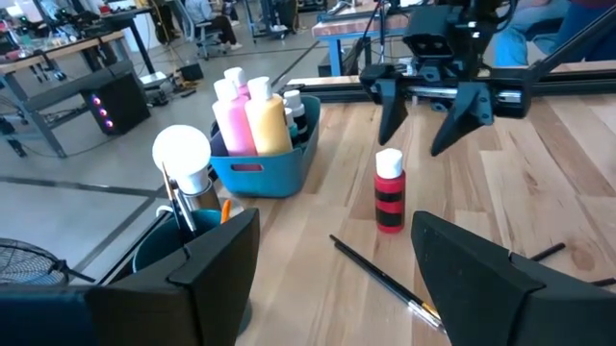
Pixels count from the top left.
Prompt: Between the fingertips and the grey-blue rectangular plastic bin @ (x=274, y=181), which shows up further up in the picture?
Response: The grey-blue rectangular plastic bin @ (x=274, y=181)

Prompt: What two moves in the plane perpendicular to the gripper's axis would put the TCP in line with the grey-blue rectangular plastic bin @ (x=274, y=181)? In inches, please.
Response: left: 2.3, down: 3.9

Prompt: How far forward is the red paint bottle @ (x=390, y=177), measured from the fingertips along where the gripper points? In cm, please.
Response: 20.6

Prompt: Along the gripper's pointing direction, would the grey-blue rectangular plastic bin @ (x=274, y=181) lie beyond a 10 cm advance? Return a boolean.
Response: True

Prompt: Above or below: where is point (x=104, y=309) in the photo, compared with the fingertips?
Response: Below

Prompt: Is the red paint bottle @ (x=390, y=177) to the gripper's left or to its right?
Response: right

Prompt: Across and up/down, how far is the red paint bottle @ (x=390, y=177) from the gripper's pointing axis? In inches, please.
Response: right: 2.8, down: 2.2

